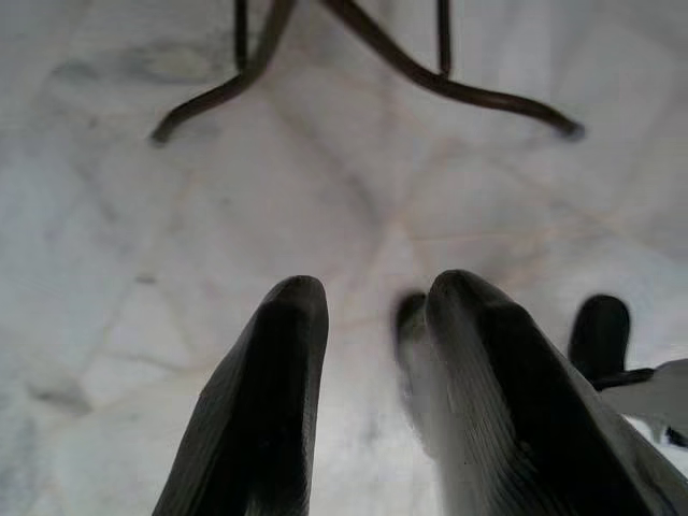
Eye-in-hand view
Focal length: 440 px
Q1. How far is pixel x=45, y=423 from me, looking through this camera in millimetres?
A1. ~692 millimetres

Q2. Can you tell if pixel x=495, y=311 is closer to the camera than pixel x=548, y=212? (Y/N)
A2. Y

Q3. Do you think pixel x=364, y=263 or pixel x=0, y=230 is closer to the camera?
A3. pixel x=364, y=263

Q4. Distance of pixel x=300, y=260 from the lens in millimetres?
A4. ~650 millimetres

